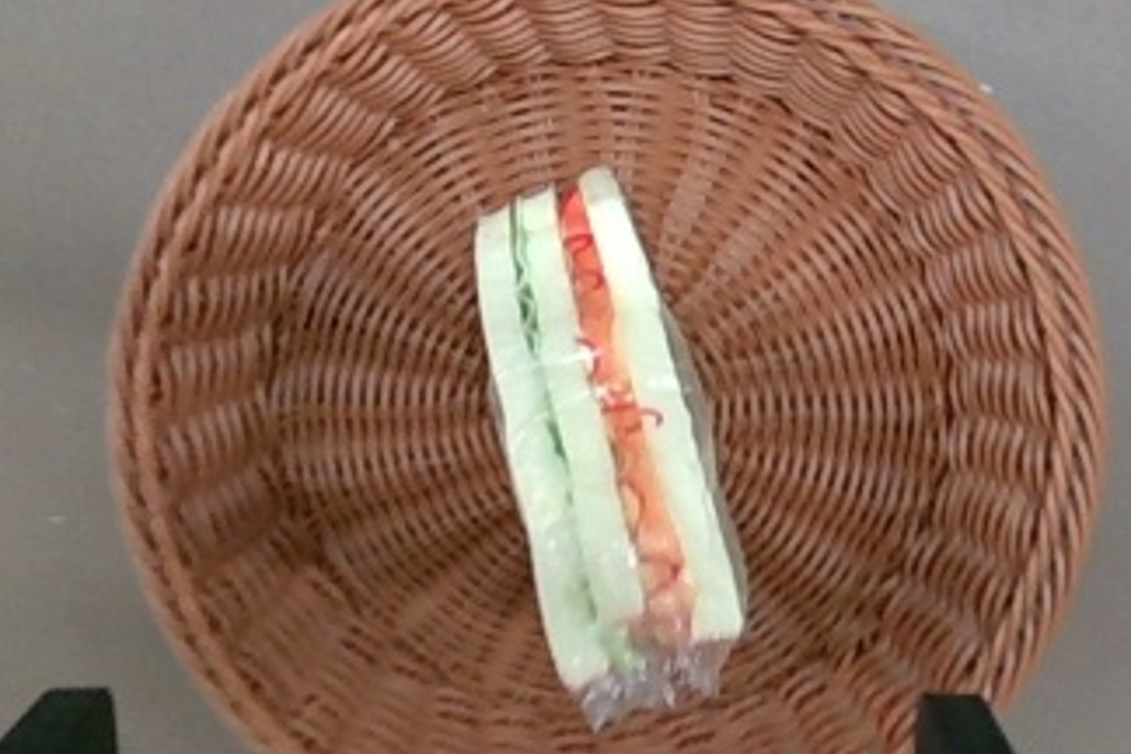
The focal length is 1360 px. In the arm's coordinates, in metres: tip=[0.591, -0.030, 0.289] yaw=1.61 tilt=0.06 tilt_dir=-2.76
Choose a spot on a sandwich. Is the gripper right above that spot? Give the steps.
Sandwich: at (605, 455)
Spot straight below the gripper: (593, 398)
Offset right in the picture ≈ 0.003 m
Offset up in the picture ≈ -0.013 m
Picture right, in the arm's axes = (cos(yaw), sin(yaw)) = (cos(1.61), sin(1.61)) = (-0.039, 0.999)
Picture up, in the arm's axes = (-sin(yaw), cos(yaw)) = (-0.999, -0.039)
Move = offset right * picture right + offset up * picture up = 0.003 * (-0.039, 0.999) + (-0.013) * (-0.999, -0.039) = (0.013, 0.004) m
New position = tip + move = (0.591, -0.030) + (0.013, 0.004) = (0.604, -0.026) m
Length of the move = sqrt(0.013^2 + 0.004^2) = 0.014 m
Lined up (within 0.02 m)? 0.014 < 0.02, so yes
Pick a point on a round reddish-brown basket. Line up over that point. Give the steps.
Round reddish-brown basket: at (270, 472)
Spot straight below the gripper: (593, 398)
Offset right in the picture ≈ -0.110 m
Offset up in the picture ≈ -0.040 m
Picture right, in the arm's axes = (cos(yaw), sin(yaw)) = (cos(1.61), sin(1.61)) = (-0.039, 0.999)
Picture up, in the arm's axes = (-sin(yaw), cos(yaw)) = (-0.999, -0.039)
Move = offset right * picture right + offset up * picture up = -0.110 * (-0.039, 0.999) + (-0.040) * (-0.999, -0.039) = (0.044, -0.108) m
New position = tip + move = (0.591, -0.030) + (0.044, -0.108) = (0.635, -0.138) m
Length of the move = sqrt(0.044^2 + (-0.108)^2) = 0.117 m
Already lined up (within 0.02 m)? 0.117 >= 0.02, so no
